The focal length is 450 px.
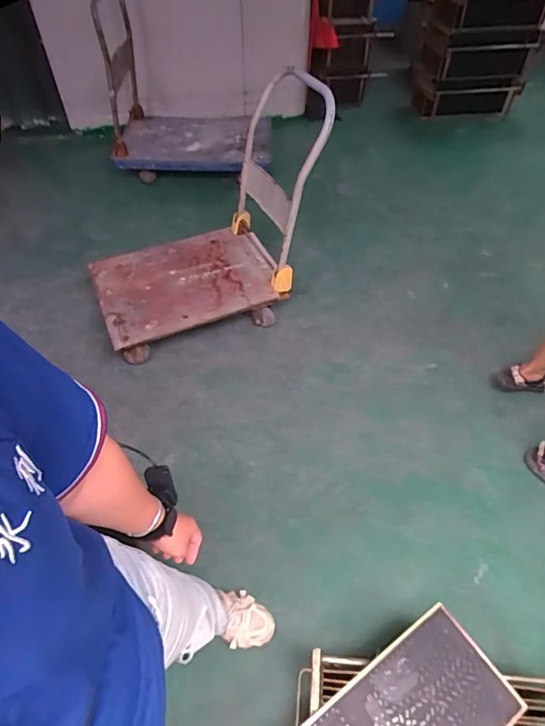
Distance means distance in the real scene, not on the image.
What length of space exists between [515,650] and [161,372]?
1.337m

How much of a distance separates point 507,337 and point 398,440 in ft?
2.084

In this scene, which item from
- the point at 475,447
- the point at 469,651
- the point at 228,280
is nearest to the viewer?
the point at 469,651

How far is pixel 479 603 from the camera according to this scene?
46.68 inches

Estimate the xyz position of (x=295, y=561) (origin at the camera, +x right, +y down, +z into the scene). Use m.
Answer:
(0.065, 0.557, 1.255)

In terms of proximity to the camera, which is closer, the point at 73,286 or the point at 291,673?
the point at 291,673

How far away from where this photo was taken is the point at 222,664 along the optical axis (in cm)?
110.7

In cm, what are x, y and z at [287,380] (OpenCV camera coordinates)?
(5.3, 6.5, 163.4)

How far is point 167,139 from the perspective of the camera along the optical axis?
2422mm

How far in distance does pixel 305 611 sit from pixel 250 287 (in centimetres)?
106.0

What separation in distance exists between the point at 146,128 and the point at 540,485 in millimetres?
2553

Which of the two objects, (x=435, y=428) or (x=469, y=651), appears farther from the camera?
(x=435, y=428)

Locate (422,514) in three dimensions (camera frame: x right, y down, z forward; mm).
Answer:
(449, 454, 1343)

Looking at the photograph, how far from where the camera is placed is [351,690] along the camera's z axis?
89.4 cm

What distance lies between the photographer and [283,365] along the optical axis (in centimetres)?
166.8

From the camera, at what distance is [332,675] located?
3.020ft

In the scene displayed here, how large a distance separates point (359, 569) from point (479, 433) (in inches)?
24.49

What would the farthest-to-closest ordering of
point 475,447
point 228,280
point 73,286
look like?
1. point 73,286
2. point 228,280
3. point 475,447

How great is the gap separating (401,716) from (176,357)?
4.134 ft

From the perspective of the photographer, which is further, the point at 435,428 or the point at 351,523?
the point at 435,428

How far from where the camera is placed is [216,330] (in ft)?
5.818

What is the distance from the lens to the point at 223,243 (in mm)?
1821

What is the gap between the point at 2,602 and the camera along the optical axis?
0.212 meters
